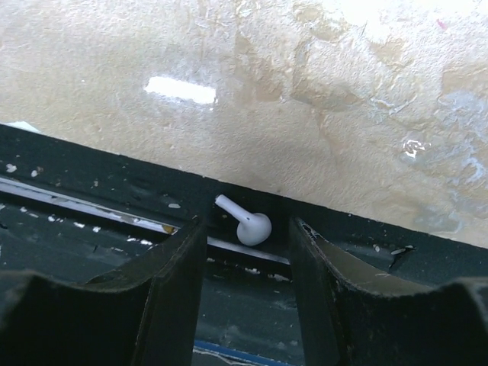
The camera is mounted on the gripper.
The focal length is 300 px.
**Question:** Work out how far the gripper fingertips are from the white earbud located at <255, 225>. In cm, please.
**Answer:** 1.1 cm

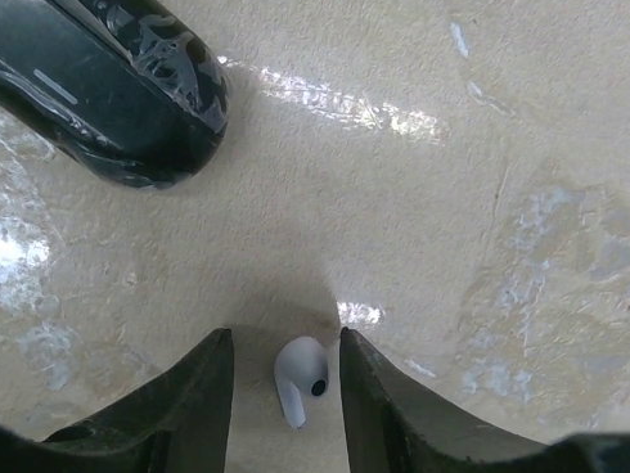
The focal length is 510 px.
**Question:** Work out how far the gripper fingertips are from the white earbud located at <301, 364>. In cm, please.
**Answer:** 0.9 cm

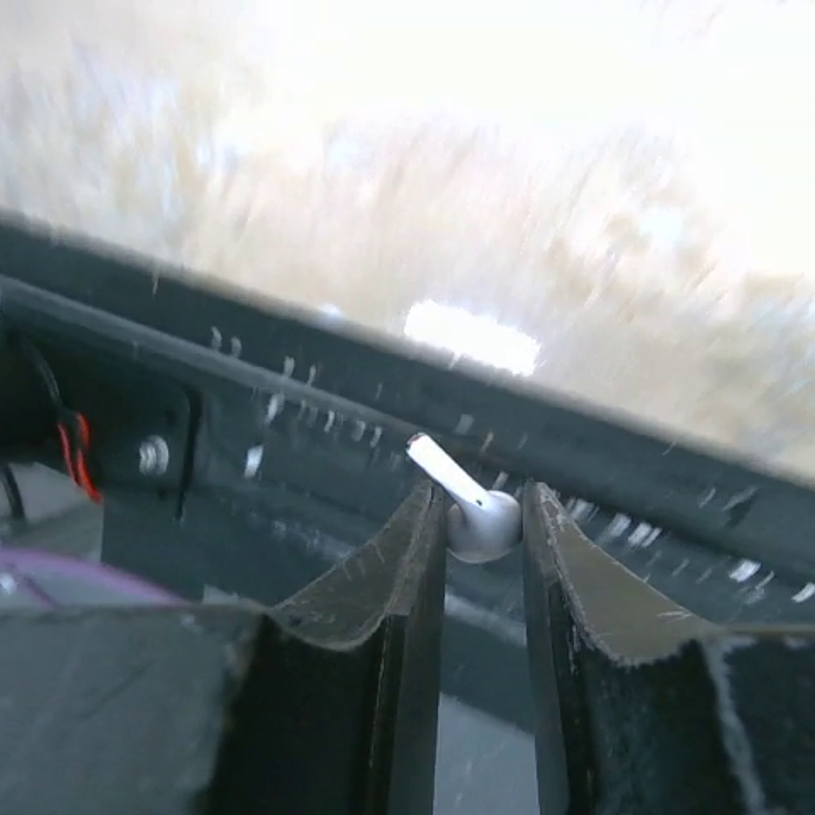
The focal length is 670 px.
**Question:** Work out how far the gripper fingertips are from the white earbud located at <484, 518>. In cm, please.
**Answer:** 0.8 cm

